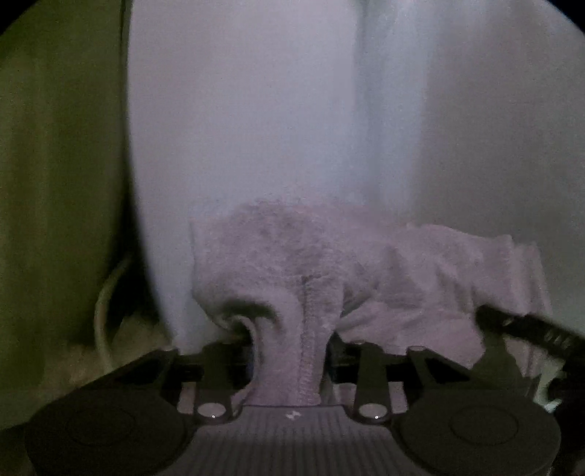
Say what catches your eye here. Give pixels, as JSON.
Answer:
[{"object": "pale lilac fleecy garment", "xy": [292, 257]}]

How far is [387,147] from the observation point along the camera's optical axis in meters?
0.364

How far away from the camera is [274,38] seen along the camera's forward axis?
0.735ft

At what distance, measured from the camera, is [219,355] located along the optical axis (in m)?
0.088

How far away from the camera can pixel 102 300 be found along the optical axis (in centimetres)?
18.6

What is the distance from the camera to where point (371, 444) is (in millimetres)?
48

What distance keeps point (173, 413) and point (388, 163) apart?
41.0cm

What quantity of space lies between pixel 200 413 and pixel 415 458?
1.96 inches

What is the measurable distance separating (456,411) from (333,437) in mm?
31

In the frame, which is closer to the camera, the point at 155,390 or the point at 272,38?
the point at 155,390

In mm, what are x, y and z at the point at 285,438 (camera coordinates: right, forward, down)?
(-3, 50, 37)

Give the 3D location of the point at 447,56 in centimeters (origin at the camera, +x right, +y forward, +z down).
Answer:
(21.3, 26.5, -29.9)

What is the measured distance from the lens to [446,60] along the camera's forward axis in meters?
0.270

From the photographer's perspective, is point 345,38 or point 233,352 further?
point 345,38

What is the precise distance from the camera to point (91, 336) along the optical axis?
0.638 ft

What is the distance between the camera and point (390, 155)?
37.2 centimetres

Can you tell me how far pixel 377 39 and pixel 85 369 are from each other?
50.9cm

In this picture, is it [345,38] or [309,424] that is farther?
[345,38]
